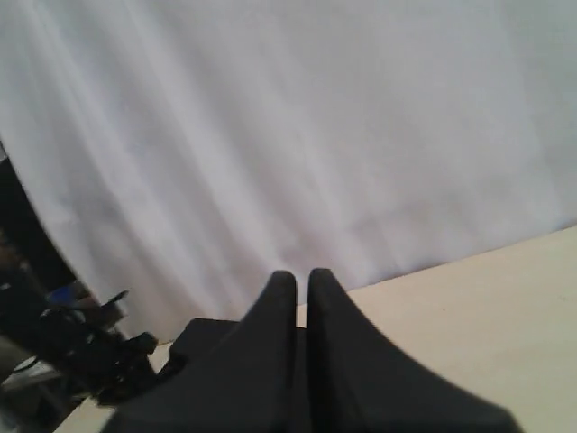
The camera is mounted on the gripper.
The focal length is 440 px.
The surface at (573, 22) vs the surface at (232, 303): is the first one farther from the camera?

nope

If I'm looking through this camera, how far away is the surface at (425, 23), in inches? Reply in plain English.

Depth: 24.7 in.

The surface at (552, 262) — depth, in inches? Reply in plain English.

24.7 in, roughly.

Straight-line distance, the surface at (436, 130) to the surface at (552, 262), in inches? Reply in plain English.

Just about 9.6 in.

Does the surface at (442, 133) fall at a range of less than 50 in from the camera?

yep

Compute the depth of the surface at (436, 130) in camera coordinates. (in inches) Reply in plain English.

Estimated at 26.6 in.

